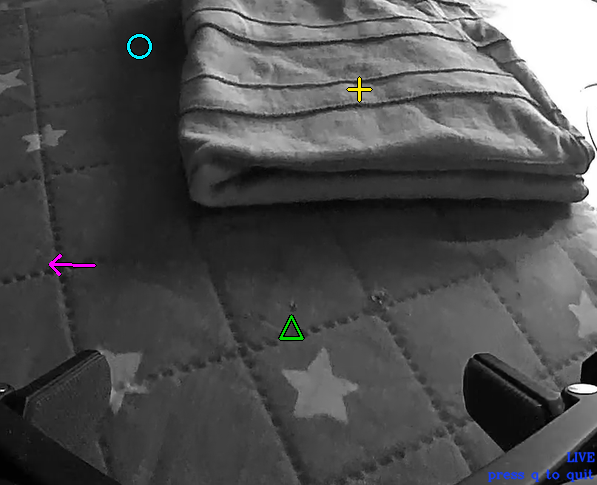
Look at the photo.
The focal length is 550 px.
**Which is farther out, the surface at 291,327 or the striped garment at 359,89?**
the striped garment at 359,89

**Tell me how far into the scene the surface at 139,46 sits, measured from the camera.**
30.2cm

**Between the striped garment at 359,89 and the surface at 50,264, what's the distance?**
16.4cm

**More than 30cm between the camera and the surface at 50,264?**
no

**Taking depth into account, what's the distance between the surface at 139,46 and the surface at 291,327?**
20.3cm

